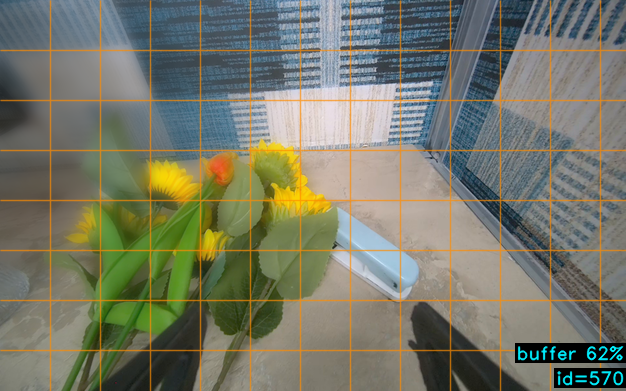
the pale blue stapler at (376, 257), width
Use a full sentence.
For the pale blue stapler at (376, 257), the width is 1.9 inches.
